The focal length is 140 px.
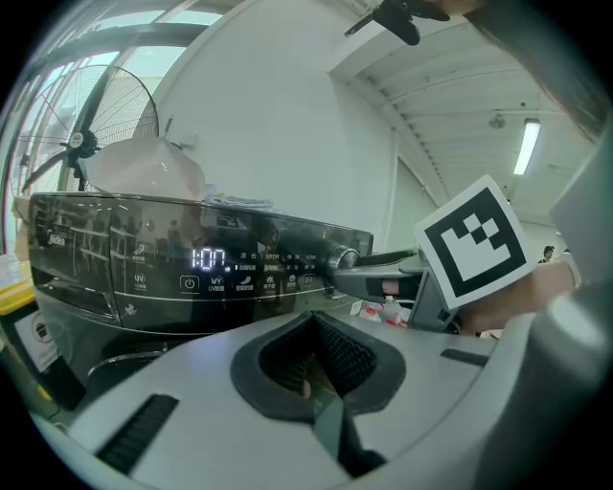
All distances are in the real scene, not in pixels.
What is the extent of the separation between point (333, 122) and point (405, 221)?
2095 millimetres

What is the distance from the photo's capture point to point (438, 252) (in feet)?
0.248

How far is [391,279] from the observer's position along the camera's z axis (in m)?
0.117

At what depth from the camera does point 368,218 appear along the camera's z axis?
1452mm

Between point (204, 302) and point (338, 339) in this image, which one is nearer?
point (338, 339)

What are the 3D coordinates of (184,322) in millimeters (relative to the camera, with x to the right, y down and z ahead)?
(-124, 79, 106)

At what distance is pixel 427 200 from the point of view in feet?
9.679

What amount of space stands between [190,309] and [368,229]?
5.164ft

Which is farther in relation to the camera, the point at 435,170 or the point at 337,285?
the point at 435,170

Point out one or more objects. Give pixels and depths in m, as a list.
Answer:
- lit display (208, 257): 0.118 m

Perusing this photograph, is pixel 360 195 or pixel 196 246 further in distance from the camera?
pixel 360 195

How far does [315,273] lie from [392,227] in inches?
88.79

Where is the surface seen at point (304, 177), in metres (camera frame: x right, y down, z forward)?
(-0.038, -0.463, 0.970)

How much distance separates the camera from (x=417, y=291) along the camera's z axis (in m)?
0.101

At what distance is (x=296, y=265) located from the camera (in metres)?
0.173

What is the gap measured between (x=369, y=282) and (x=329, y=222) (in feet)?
3.501

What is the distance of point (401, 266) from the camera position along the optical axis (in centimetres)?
11.0

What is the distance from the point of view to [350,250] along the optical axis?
0.207m
